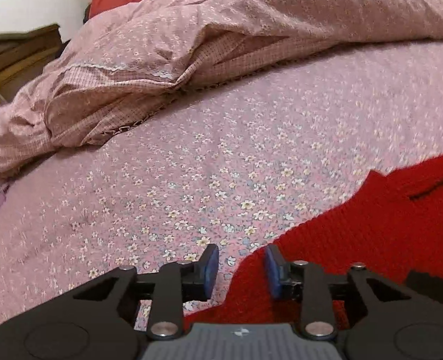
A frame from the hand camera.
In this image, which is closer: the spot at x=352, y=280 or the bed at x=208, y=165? It looks like the spot at x=352, y=280 is nearer.
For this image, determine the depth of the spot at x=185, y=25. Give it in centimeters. Its depth is about 44.5 cm.
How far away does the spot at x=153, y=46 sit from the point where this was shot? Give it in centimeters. Depth: 44.8 cm.
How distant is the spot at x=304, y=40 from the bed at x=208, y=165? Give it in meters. My estimate is 0.315 m.
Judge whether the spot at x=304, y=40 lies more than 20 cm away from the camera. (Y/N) Y
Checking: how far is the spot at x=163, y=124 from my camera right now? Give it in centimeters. It's about 41.0 cm away.
